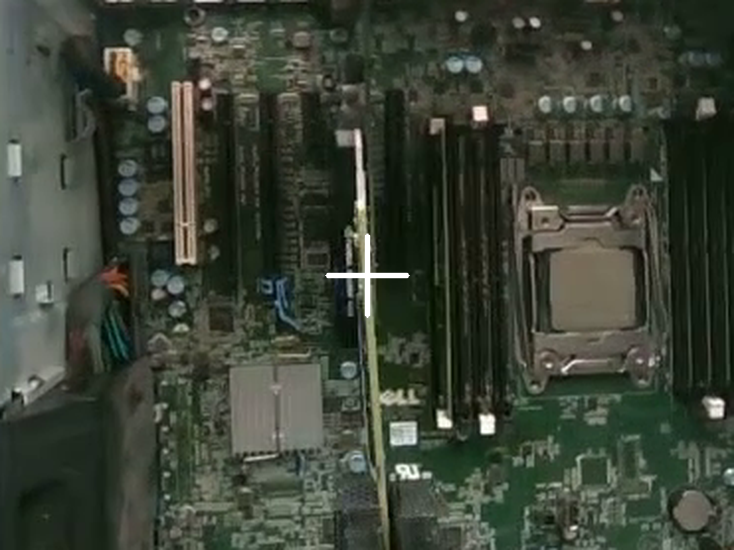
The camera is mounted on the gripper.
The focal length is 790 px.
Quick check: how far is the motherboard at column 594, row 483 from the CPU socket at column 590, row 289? 99 mm
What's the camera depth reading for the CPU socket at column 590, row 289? 394 mm
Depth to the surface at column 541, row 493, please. 405 mm
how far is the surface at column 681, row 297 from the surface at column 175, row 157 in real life 262 mm
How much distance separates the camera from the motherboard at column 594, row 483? 408 mm
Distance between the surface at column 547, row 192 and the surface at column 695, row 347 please 110 mm
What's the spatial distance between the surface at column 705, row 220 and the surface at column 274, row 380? 232 mm
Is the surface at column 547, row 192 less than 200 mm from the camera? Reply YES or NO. NO
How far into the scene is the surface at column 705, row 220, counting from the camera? 405 mm
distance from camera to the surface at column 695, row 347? 407 mm
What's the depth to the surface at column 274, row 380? 378 mm
